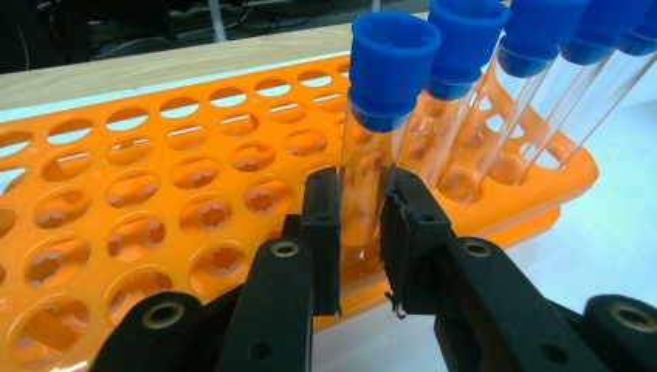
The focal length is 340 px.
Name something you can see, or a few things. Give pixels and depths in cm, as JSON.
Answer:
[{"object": "rack", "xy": [155, 179], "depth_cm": 12.9}]

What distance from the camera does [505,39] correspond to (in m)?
0.084

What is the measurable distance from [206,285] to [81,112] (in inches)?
4.46

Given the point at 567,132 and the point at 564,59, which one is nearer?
the point at 564,59

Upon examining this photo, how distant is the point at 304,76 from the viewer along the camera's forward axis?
0.590 feet

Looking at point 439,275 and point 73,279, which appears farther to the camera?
point 73,279

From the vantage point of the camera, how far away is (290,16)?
182.7cm

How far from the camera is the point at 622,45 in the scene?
3.94 inches

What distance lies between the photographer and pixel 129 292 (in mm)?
104

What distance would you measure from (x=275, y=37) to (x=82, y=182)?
0.280 metres

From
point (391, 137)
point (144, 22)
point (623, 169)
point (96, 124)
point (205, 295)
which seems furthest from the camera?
point (144, 22)

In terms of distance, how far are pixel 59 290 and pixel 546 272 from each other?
19.2 cm

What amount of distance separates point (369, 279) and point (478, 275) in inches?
1.49

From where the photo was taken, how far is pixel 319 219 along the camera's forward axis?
77mm

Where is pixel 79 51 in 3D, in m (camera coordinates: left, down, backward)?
(1.021, -0.552, -1.368)

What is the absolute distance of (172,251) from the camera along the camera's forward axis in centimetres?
10.7

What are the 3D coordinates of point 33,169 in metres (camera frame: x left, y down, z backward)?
(0.114, -0.006, -0.128)

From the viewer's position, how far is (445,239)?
0.241 ft
